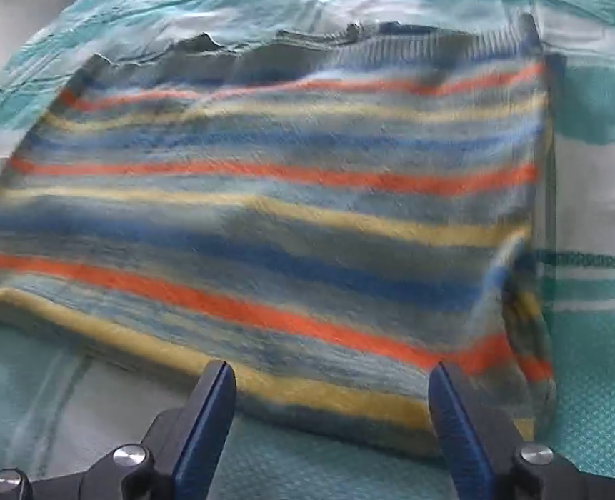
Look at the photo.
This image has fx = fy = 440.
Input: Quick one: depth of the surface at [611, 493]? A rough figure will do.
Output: roughly 0.06 meters
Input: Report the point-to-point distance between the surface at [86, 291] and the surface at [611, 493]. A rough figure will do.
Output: roughly 0.21 meters
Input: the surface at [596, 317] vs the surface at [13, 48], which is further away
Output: the surface at [13, 48]
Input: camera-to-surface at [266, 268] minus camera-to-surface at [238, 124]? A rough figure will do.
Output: roughly -0.08 meters
